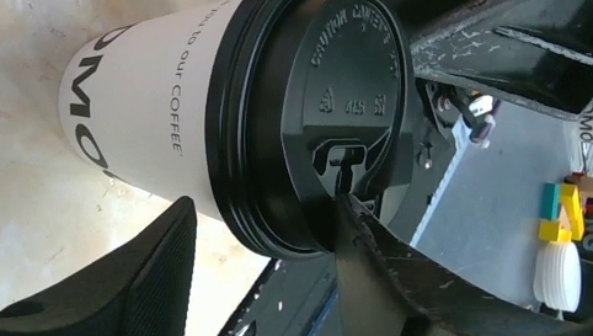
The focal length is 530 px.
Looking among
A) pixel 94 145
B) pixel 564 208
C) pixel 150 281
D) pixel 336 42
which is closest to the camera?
pixel 150 281

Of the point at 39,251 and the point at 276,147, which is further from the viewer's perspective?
the point at 39,251

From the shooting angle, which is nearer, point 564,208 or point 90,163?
point 90,163

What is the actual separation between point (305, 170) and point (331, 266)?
250mm

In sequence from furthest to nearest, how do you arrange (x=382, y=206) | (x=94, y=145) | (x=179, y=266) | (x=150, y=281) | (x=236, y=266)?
(x=236, y=266), (x=94, y=145), (x=382, y=206), (x=179, y=266), (x=150, y=281)

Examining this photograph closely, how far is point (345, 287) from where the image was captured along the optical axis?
0.398 ft

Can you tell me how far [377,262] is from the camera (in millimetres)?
97

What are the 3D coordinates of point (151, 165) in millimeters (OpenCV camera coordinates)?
(-44, -1, 161)

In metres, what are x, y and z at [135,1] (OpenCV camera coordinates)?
(-0.072, -0.075, 0.231)

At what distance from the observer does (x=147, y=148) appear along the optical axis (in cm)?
15.8

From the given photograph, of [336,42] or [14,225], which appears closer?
[336,42]

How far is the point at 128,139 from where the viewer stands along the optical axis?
16.6cm

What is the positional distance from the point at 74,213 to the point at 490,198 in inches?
19.26

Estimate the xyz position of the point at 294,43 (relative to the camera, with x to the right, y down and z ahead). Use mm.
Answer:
(-1, -30, 128)

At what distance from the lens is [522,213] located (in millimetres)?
700

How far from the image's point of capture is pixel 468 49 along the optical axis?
0.19m

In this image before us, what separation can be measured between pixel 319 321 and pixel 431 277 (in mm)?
285

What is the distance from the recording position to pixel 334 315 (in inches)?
14.72

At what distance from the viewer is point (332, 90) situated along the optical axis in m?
0.14

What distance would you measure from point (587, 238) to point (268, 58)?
92.6cm

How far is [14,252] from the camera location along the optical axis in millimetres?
201

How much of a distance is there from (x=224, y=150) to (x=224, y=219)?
0.77 inches

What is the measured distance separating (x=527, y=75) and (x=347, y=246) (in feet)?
0.42
